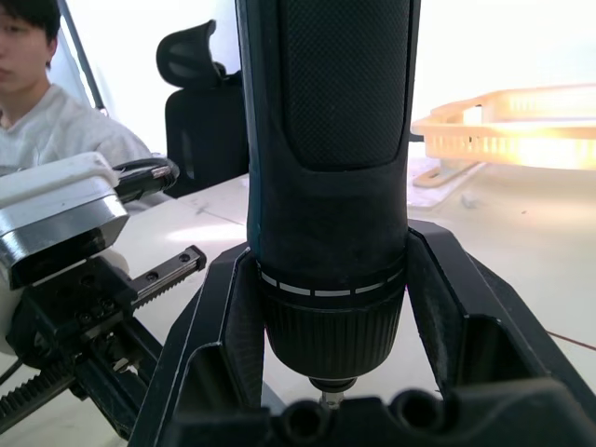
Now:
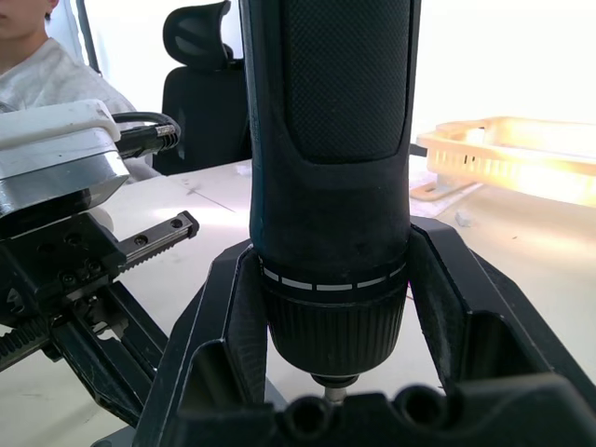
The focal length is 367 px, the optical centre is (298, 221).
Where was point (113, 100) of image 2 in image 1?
[118, 133]
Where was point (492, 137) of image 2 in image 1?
[490, 113]
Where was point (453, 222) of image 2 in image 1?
[459, 205]
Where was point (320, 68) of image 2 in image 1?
moved
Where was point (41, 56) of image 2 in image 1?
[46, 103]
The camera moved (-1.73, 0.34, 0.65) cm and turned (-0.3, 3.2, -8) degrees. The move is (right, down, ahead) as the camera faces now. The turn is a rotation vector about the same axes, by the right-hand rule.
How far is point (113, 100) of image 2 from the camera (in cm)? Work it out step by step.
Match in image 1: (118, 133)
Lens distortion: small
Corrected for the turn = (118, 133) rotated by (0.3, -3.2, 8) degrees = (106, 102)
Disparity in x = 106 - 113 = -7 px, too small to triangulate
Depth ≈ 76.9 cm
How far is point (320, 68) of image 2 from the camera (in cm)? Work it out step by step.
Match in image 1: it moved, so can't triangulate
Depth ≈ 6.3 cm
